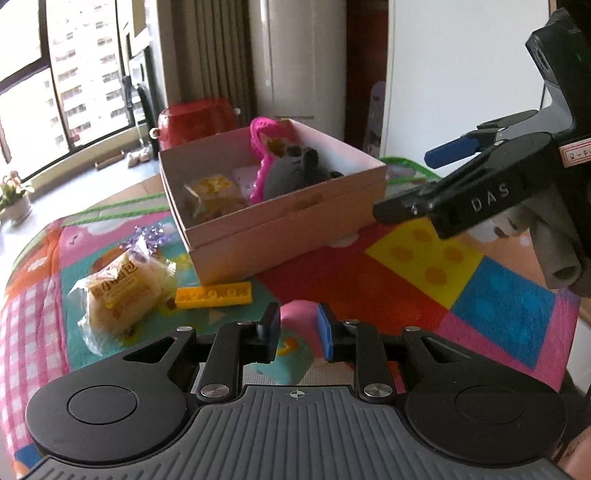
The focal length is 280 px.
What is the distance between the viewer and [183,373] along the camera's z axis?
7.3 centimetres

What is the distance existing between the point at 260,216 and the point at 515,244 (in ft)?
0.96

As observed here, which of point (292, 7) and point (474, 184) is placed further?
point (292, 7)

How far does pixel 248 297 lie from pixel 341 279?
79mm

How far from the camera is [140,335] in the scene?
0.19 meters

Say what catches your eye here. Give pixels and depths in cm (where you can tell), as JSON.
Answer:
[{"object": "purple bow", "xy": [148, 236]}, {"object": "box", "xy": [281, 236], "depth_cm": 22.7}, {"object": "pink doll", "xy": [268, 155]}, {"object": "play mat", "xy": [499, 307], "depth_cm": 19.5}, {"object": "wrapped bread packet", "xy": [122, 292], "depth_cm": 17.8}, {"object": "yellow brick", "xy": [213, 295], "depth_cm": 20.8}]

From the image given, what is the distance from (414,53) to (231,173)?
61.0cm

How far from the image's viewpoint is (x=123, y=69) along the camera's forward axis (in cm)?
168.7

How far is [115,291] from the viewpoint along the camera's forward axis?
17.5 cm

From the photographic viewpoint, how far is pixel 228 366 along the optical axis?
7.2cm

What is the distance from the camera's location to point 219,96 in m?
0.89

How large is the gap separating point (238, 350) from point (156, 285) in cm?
15.3

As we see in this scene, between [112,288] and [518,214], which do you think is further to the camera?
[112,288]

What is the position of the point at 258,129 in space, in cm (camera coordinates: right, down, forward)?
(-4.9, -14.5, 33.3)

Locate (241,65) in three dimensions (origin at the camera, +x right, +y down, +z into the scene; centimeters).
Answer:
(-20.1, -64.7, 84.9)

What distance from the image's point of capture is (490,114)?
0.48 metres

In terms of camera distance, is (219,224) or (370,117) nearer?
(219,224)

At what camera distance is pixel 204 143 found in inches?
12.72
